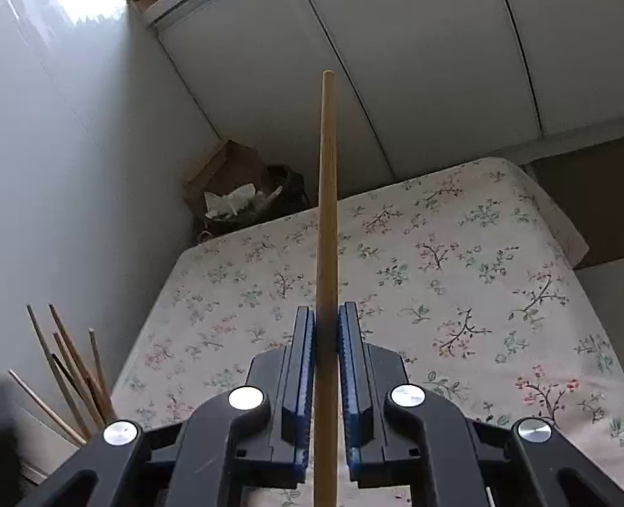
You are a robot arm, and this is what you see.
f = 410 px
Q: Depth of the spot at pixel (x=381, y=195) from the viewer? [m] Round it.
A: around 0.57 m
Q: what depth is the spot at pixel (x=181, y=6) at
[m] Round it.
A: around 0.81 m
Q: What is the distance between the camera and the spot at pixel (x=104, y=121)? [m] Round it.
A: around 0.73 m
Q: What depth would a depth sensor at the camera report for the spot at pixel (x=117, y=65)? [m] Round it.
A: around 0.76 m
